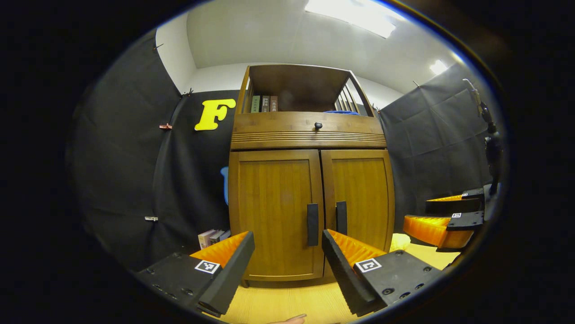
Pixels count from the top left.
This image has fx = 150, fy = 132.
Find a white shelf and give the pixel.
No white shelf visible
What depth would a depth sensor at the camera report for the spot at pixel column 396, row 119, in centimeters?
102.3 cm
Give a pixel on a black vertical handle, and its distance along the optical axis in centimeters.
column 312, row 224, 35.4 cm
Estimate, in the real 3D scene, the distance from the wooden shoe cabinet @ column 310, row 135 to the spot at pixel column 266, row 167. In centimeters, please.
18.2 cm
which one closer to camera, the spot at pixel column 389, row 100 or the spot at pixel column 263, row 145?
The spot at pixel column 263, row 145
